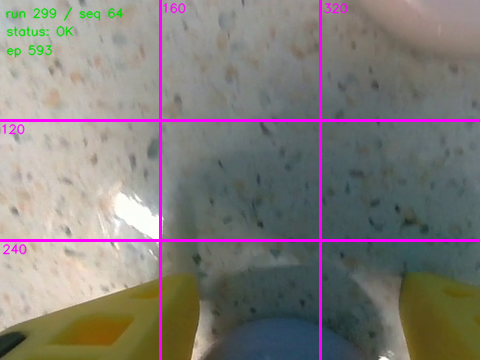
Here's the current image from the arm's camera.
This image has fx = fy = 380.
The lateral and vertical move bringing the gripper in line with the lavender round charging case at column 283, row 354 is 4 mm to the left and 4 mm down.
